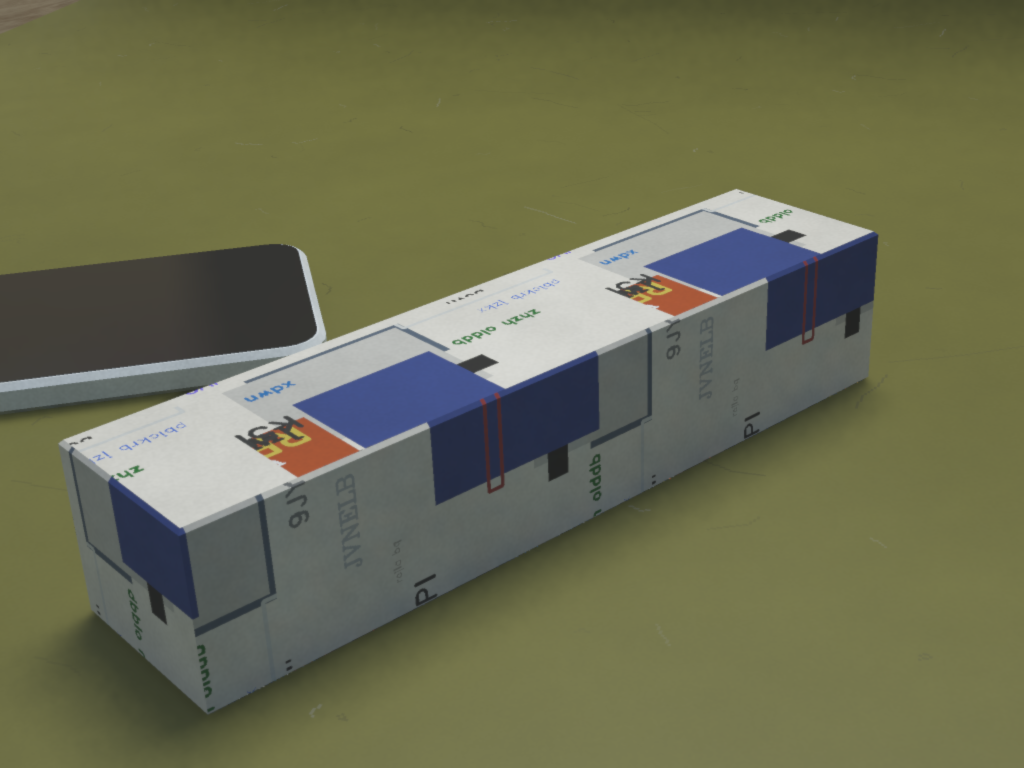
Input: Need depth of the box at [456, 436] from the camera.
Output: About 10.9 inches
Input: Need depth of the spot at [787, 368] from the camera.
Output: About 13.4 inches
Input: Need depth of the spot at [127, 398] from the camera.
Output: About 14.5 inches
